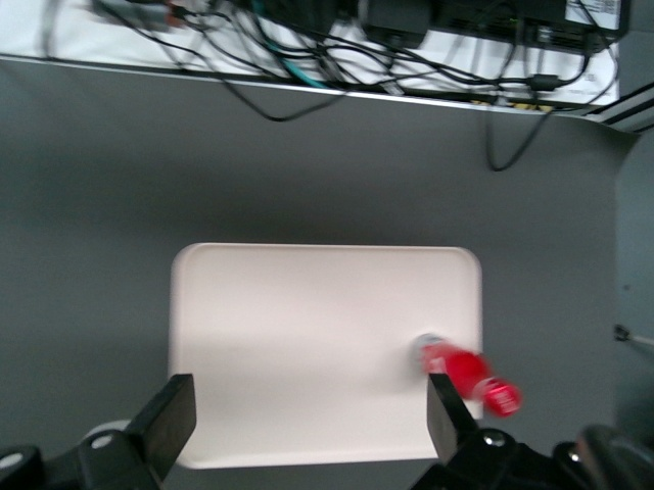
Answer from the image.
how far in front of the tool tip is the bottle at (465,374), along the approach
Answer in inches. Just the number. 8.8
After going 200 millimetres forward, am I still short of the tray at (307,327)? yes
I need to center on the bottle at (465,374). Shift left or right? right
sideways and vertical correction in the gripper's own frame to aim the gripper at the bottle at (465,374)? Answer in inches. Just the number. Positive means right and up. [5.6, -4.1]
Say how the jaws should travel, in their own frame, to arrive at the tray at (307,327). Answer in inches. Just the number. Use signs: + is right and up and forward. [-0.9, -3.5, 12.5]
